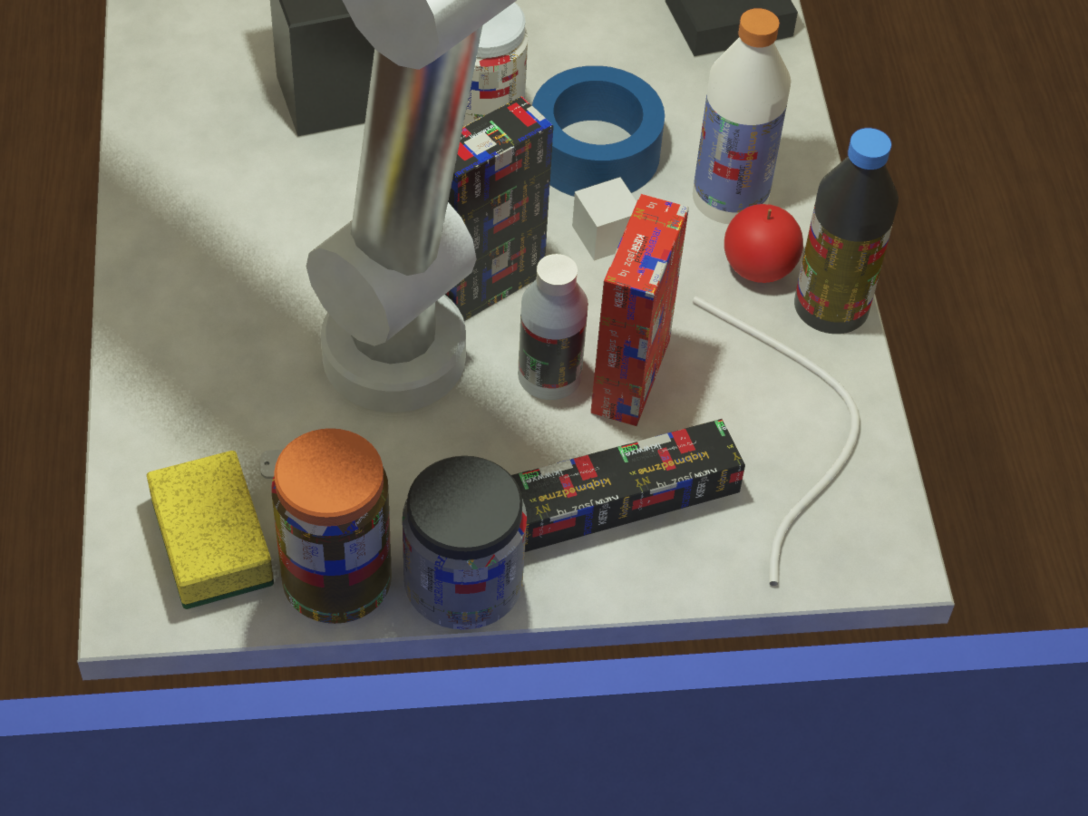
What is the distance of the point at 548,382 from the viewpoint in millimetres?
1562

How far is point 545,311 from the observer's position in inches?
59.23

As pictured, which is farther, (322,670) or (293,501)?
(322,670)

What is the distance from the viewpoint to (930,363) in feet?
9.264

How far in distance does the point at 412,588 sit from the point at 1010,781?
0.469 meters

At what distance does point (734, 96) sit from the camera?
1589mm

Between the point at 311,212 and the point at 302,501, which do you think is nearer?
the point at 302,501

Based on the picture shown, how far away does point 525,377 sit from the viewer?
5.159 ft

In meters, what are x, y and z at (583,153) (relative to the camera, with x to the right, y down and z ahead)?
(0.033, -0.211, 1.675)

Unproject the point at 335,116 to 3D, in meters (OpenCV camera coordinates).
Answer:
(-0.178, -0.250, 1.733)

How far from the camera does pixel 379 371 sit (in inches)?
60.87

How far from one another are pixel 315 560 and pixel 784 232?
490 millimetres

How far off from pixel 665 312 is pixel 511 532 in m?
0.251

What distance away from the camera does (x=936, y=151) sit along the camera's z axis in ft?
10.078

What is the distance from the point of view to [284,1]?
1.654m

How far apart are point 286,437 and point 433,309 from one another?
5.92 inches

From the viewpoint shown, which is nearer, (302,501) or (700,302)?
(302,501)
